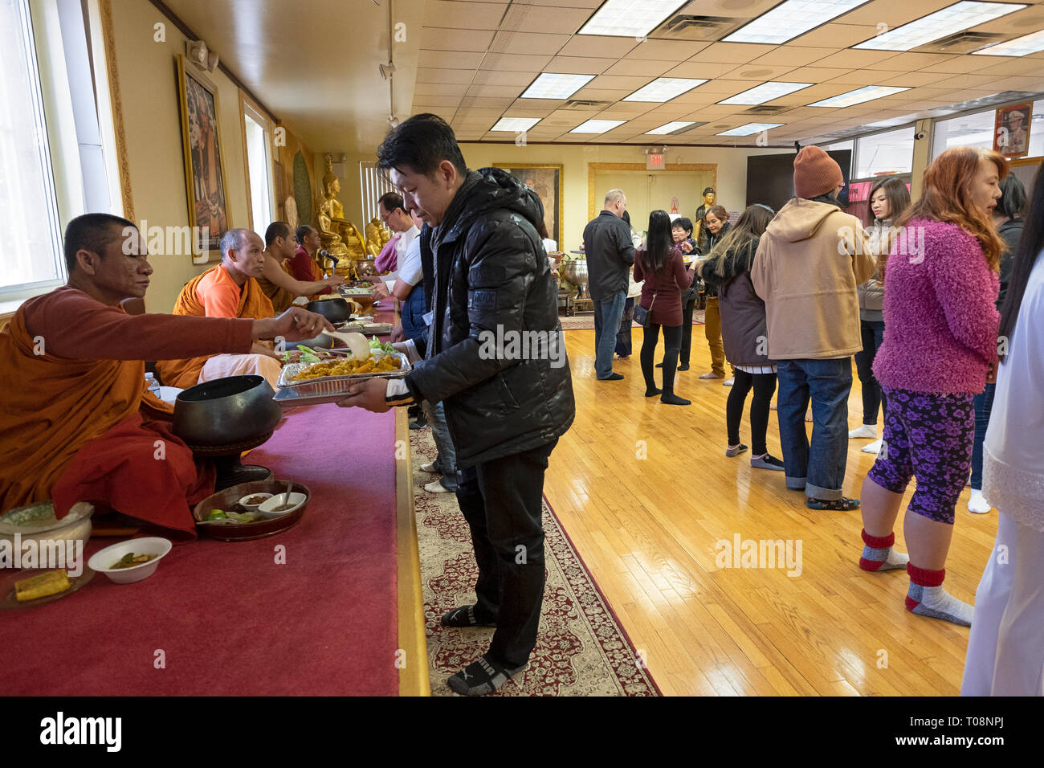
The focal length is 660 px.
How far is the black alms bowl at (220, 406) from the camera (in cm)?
178.5
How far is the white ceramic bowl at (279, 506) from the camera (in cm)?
175.2
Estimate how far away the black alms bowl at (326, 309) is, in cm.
407.0
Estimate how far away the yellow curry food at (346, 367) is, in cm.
215.4
